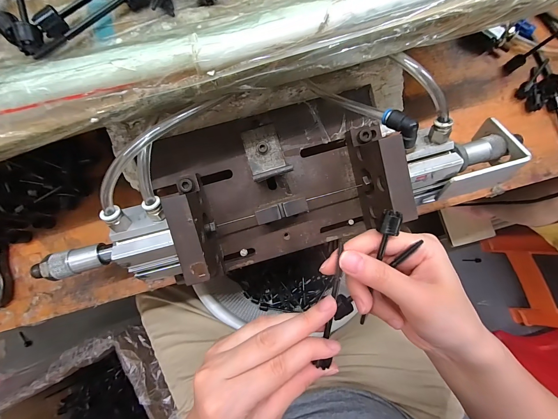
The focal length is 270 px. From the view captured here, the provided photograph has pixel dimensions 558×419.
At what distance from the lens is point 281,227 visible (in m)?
0.28

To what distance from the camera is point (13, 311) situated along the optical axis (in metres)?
0.29

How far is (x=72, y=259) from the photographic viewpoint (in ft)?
0.76

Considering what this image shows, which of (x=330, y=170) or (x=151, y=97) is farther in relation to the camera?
(x=330, y=170)

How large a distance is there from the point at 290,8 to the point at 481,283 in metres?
1.21

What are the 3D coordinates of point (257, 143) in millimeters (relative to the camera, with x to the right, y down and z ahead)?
(-21, -65, 264)

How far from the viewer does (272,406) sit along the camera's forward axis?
177mm

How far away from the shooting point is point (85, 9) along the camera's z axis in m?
0.19

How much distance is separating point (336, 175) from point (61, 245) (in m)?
0.32

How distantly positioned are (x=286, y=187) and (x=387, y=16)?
0.520 ft

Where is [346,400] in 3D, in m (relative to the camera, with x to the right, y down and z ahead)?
(0.086, 0.242, 0.338)

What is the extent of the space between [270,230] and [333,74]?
178mm

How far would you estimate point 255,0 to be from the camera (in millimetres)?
195

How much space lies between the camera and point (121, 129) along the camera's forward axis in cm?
26.8

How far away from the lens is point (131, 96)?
0.588 ft

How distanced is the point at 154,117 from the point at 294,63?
4.45 inches

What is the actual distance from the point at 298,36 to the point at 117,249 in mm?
207

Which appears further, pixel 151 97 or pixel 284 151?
pixel 284 151

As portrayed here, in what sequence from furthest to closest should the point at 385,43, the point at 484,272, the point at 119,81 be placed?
1. the point at 484,272
2. the point at 385,43
3. the point at 119,81

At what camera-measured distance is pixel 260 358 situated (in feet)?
0.55

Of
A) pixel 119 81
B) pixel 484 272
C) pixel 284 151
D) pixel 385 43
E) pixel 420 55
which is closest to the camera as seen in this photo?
pixel 119 81

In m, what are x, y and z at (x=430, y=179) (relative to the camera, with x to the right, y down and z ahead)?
(0.129, -0.026, 0.227)

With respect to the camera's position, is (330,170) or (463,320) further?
(330,170)
